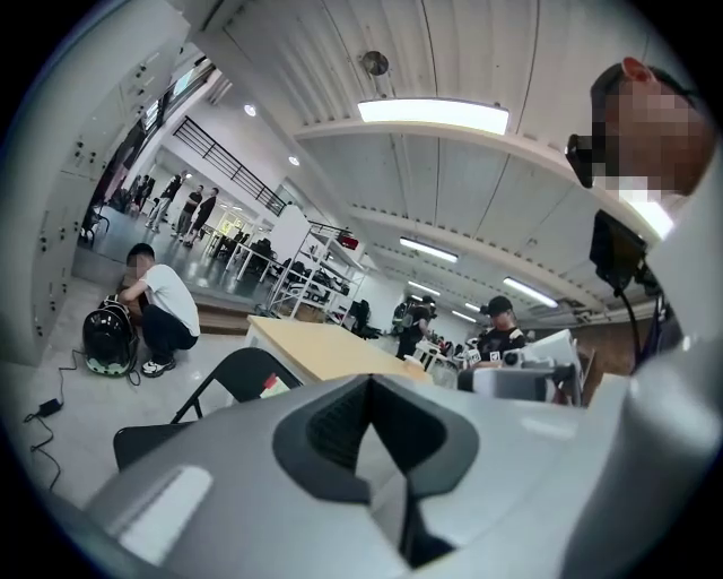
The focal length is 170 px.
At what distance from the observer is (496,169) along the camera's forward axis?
1300mm

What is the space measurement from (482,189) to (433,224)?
1.247 meters

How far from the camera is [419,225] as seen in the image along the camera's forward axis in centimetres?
301.8

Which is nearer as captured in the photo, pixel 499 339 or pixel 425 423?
pixel 425 423

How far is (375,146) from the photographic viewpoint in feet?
5.847

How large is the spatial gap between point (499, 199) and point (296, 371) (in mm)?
2584

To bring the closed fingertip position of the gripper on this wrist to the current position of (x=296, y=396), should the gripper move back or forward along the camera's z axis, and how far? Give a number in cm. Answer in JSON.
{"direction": "back", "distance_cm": 3.6}

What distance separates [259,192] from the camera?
6175mm

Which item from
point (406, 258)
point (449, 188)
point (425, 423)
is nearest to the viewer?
point (425, 423)

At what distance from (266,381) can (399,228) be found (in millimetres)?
3486

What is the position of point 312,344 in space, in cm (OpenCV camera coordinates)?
(-28.9, 30.2, 88.5)

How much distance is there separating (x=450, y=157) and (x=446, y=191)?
556mm

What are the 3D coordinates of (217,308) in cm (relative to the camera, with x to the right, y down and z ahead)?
(-184.6, 24.1, 174.0)

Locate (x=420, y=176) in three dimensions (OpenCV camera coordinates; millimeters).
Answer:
(731, -1482, 1973)

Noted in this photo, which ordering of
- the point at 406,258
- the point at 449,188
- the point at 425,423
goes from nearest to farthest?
the point at 425,423
the point at 449,188
the point at 406,258

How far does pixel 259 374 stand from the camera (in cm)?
43.6

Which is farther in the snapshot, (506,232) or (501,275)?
(501,275)

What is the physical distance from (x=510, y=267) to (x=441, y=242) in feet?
4.466

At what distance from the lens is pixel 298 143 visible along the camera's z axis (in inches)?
76.32

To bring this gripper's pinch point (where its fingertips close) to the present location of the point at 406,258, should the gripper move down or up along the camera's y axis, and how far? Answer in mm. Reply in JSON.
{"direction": "up", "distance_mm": 881}

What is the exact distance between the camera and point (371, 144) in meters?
1.770

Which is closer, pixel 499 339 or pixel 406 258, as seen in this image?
pixel 499 339

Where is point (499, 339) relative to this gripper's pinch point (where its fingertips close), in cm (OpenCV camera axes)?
(97.1, 31.9, 92.4)

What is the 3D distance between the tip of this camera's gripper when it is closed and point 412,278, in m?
4.983

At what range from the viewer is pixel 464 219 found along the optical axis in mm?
2345

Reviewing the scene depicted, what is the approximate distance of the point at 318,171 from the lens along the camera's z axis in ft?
8.271

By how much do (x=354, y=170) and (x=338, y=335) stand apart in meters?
2.481
